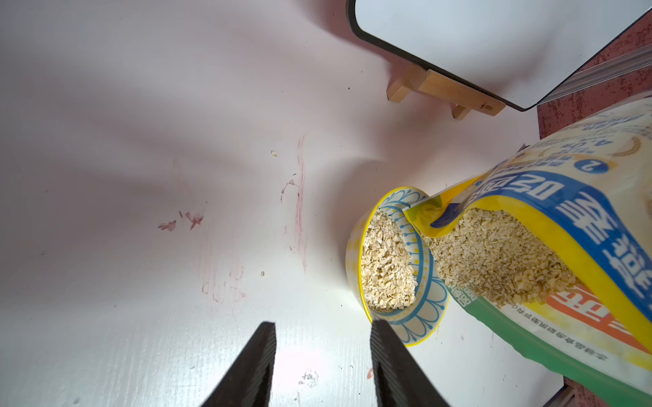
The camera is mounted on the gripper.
left or right: which way must the breakfast bowl at (425, 316) shift to be centred horizontally in the frame?
=> Left
Does the oats at (386, 268) lie to the right of the claw here? (Y/N)
=> Y
